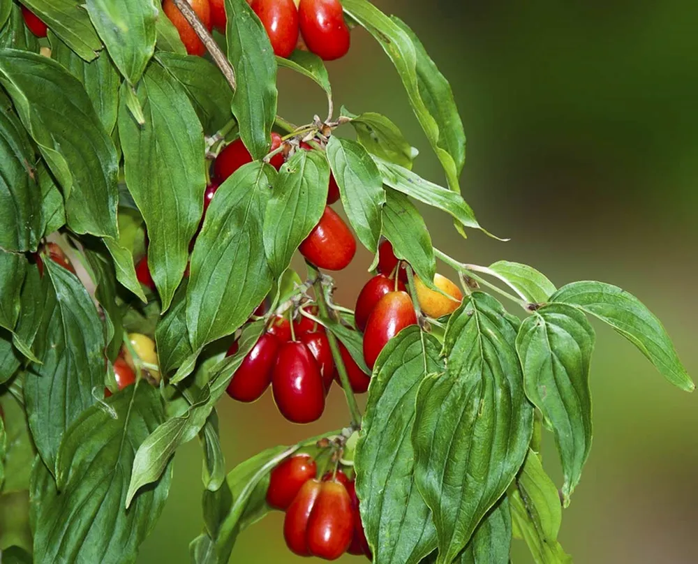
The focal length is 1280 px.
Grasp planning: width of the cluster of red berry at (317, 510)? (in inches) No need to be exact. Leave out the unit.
1
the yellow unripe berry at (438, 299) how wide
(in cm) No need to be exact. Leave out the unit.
1
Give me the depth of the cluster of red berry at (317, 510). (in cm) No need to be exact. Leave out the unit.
31
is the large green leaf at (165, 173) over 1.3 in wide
No.
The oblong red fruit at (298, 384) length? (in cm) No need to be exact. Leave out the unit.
2
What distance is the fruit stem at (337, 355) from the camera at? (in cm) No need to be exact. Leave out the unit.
31
